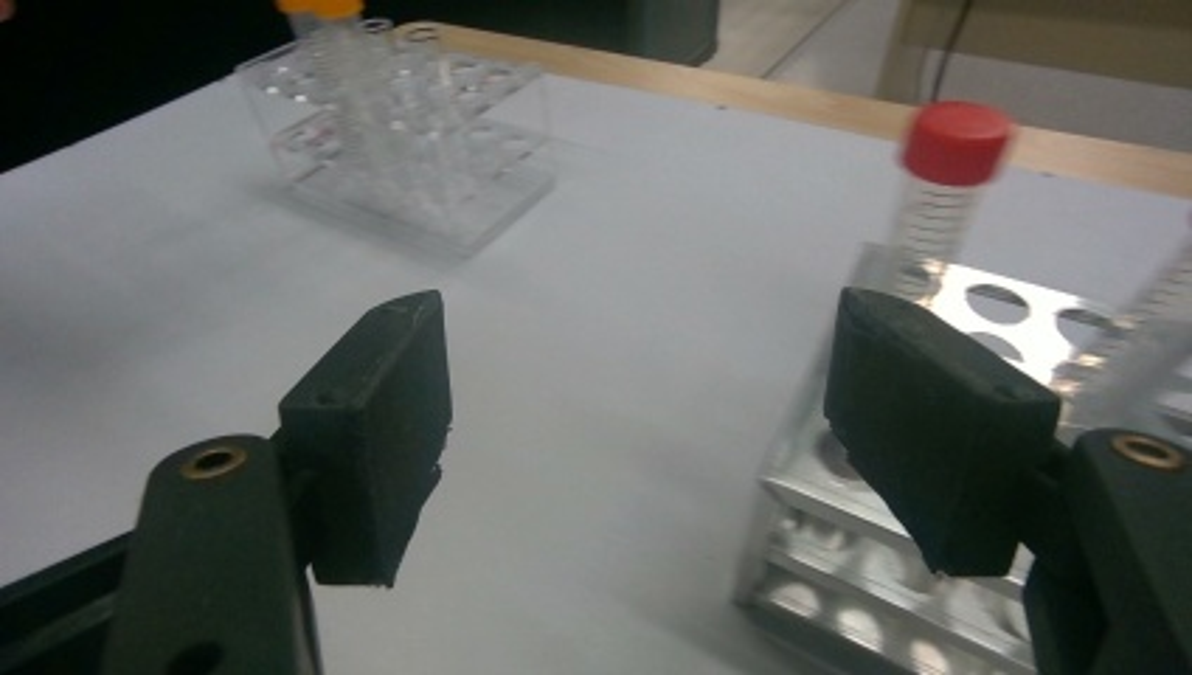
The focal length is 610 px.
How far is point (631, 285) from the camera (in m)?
0.303
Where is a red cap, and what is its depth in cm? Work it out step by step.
Position in the image: (957, 136)
Edge pixels: (913, 128), (998, 157)
Span in pixels = √((998 − 913)² + (157 − 128)²) = 90 px
True span ≈ 1.8 cm
Depth = focal length × true span / span in pixels = 610 × 1.8 / 90 = 12.2 cm
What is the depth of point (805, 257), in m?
0.310
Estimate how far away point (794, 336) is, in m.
0.272
